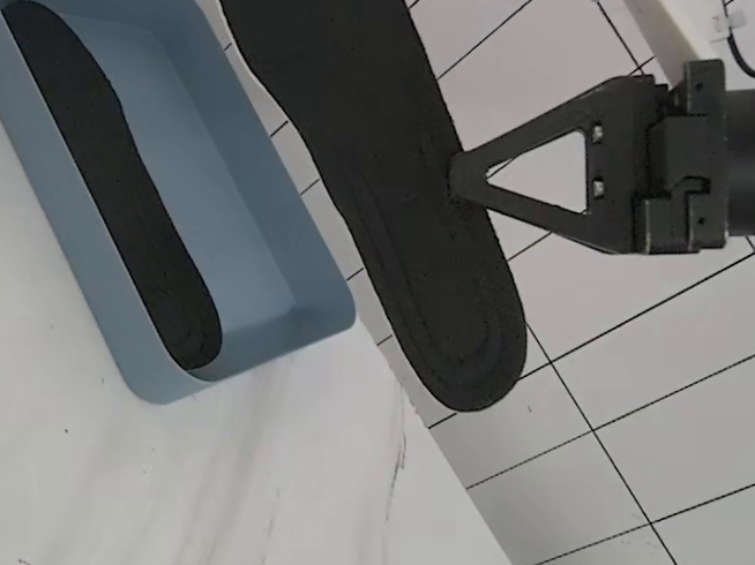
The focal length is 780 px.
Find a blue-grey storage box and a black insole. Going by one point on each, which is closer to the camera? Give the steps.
Blue-grey storage box: at (232, 200), depth ≈ 54.8 cm
Black insole: at (316, 13), depth ≈ 29.8 cm
Compare the depths: 29.8 < 54.8
Answer: black insole
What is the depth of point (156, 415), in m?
0.416
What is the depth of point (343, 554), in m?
0.475
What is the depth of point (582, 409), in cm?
60.5
